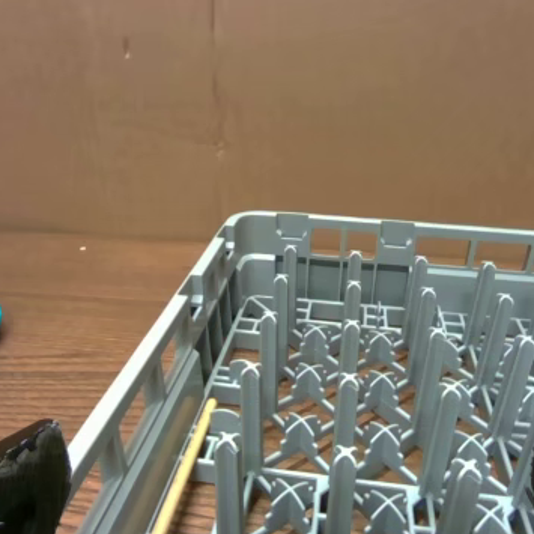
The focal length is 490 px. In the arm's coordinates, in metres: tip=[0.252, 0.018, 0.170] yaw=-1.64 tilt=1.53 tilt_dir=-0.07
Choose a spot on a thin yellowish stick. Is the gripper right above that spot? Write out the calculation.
Thin yellowish stick: at (185, 464)
Going straight down, the gripper lands: below the picture
Offset right in the picture ≈ -0.060 m
Offset up in the picture ≈ 0.135 m
Picture right, in the arm's axes = (cos(yaw), sin(yaw)) = (cos(-1.64), sin(-1.64)) = (-0.069, -0.998)
Picture up, in the arm's axes = (-sin(yaw), cos(yaw)) = (0.998, -0.069)
Move = offset right × picture right + offset up × picture up = -0.060 × (-0.069, -0.998) + 0.135 × (0.998, -0.069) = (0.139, 0.051) m
Goal = tip + move = (0.252, 0.018) + (0.139, 0.051) = (0.391, 0.069) m
Length of the move = √(0.139² + 0.051²) = 0.148 m
Lined up (within 0.02 m)? 0.148 ≥ 0.02, so no
